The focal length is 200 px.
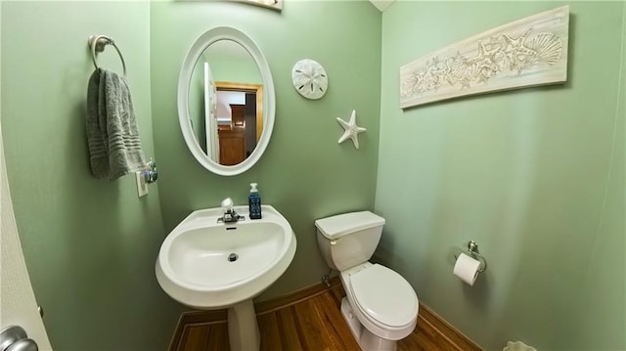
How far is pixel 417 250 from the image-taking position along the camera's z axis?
4.40 ft

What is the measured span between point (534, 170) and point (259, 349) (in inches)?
63.3

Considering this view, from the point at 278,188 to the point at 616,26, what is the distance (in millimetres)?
1533

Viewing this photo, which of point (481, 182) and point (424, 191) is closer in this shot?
point (481, 182)

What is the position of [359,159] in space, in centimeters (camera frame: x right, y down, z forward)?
(36, -12, 149)

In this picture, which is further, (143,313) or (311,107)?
(311,107)

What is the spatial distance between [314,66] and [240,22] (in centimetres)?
48

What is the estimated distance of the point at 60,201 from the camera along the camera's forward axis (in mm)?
518

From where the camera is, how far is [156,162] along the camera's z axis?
3.44 feet

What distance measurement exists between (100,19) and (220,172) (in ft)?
2.37

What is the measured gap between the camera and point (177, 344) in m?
1.11

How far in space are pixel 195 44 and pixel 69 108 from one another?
0.69 m

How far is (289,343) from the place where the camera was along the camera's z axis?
1.14 m

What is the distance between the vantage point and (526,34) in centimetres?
82

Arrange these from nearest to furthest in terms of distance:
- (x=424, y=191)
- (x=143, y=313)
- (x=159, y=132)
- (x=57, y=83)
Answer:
(x=57, y=83) → (x=143, y=313) → (x=159, y=132) → (x=424, y=191)

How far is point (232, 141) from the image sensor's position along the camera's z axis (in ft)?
3.76

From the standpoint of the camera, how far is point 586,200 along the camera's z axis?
2.49 ft

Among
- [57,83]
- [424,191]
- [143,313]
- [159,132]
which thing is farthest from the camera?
[424,191]

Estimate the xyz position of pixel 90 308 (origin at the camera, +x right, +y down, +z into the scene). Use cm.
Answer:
(-67, 40, 59)

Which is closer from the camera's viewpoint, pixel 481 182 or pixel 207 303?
pixel 207 303

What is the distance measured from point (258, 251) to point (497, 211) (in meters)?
1.22

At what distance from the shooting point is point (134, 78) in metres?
0.87

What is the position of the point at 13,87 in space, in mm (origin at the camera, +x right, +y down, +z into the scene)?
(-657, -193, 427)
